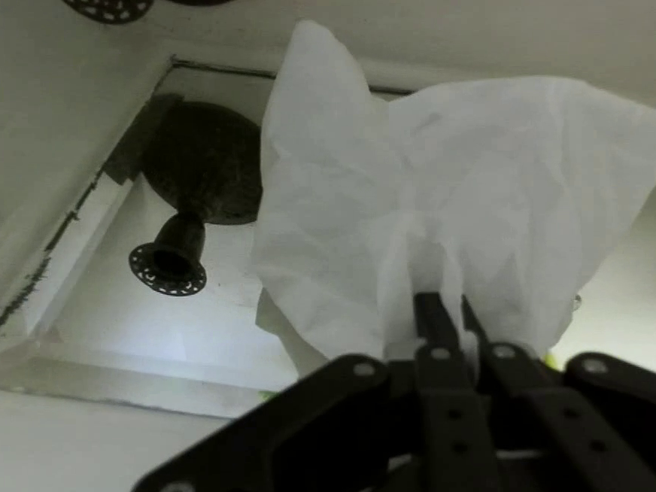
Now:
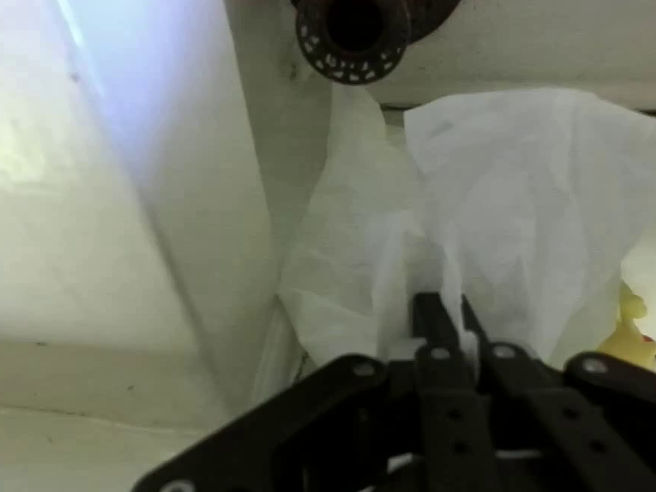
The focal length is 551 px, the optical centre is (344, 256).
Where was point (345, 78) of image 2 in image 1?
[94, 11]
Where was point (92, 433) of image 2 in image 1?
out of view
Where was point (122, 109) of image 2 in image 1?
out of view
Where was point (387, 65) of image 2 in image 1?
[140, 1]
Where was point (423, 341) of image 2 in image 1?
on the gripper
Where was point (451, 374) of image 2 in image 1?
on the gripper
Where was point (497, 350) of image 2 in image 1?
on the gripper
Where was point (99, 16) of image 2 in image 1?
out of view
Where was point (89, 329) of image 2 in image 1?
out of view
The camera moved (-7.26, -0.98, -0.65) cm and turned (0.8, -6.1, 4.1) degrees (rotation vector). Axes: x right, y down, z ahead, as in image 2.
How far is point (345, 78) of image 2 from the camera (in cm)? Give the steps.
Same point in image 1: (94, 11)
Lens distortion: small
Corrected for the turn = (94, 11) rotated by (-0.8, 6.1, -4.1) degrees = (147, 46)
Parallax in x = 147 − 345 = -198 px
Pixels from centre = 147 − 344 = -197 px
Depth = (focal length × move right − pixels from centre × move ahead) / parallax = (551 × (-7.26) − (-197) × (-0.65)) / (-198) = (-4000.26 − 128.05) / (-198) = -4128.31 / (-198) = 20.9 cm
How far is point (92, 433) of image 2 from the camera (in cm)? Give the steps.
Same point in image 1: out of view, so can't triangulate
Depth by eye ≈ 16.6 cm
